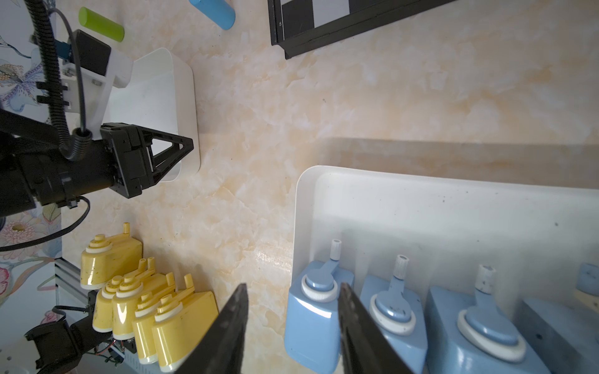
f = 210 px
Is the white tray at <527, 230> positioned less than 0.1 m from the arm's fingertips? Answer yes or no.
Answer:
no
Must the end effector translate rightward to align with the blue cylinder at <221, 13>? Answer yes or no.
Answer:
no
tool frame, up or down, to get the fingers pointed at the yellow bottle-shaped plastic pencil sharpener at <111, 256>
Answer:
down
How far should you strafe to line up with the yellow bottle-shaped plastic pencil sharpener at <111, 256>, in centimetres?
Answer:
left: 33.0 cm
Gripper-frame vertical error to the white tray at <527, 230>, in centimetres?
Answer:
down: 3.1 cm
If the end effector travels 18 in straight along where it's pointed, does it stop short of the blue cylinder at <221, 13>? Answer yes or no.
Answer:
no
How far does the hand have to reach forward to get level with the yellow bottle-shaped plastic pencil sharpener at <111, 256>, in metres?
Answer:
0.215 m
